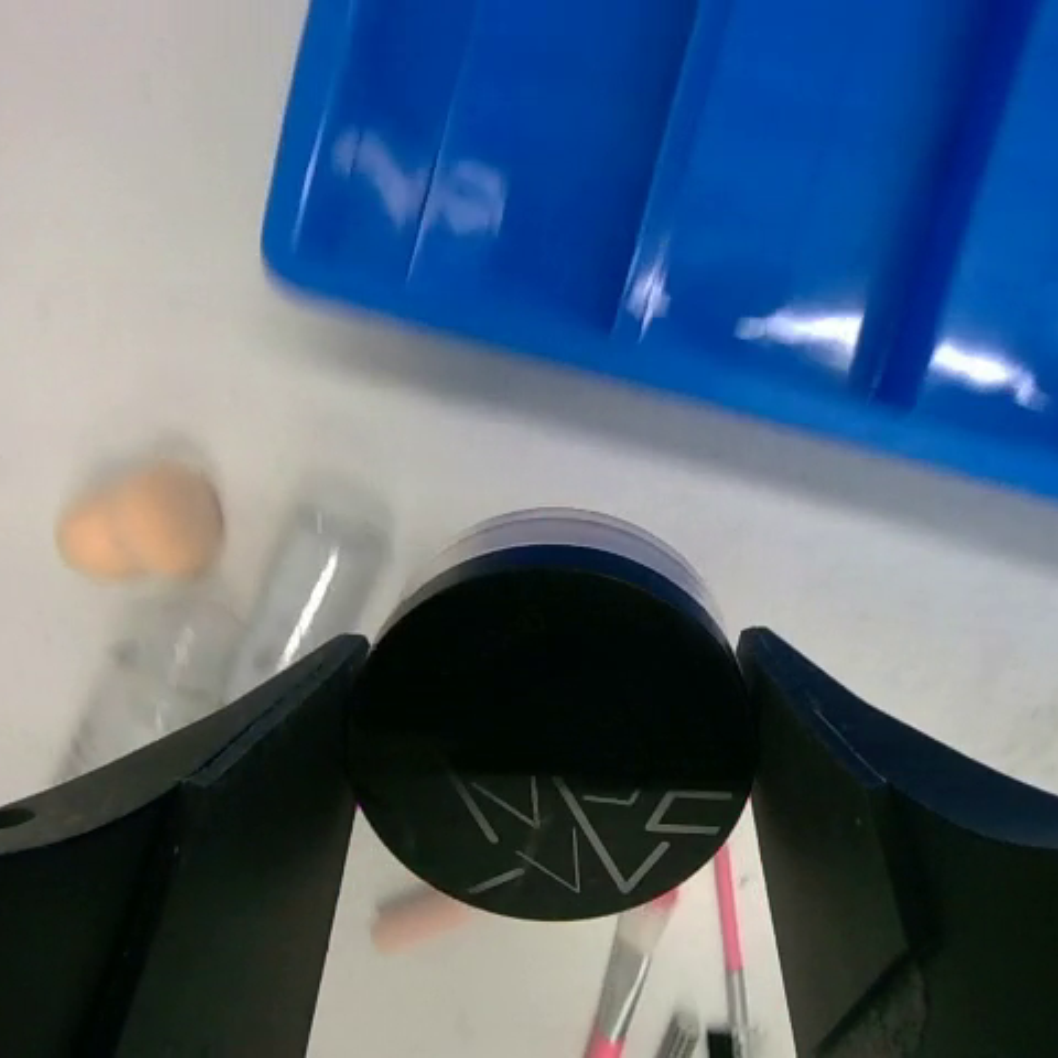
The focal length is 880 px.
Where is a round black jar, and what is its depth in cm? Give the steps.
Position in the image: (543, 715)
Edges: (419, 588), (698, 867)
Apparent span = √((698 − 419)² + (867 − 588)²) = 395 px
Actual span ≈ 5.7 cm
Depth = focal length × actual span / apparent span = 880 × 5.7 / 395 = 12.7 cm
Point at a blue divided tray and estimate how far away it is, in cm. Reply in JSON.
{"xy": [759, 199], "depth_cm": 27.6}
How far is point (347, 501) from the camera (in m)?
0.306
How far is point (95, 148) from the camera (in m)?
0.302
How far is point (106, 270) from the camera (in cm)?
30.6
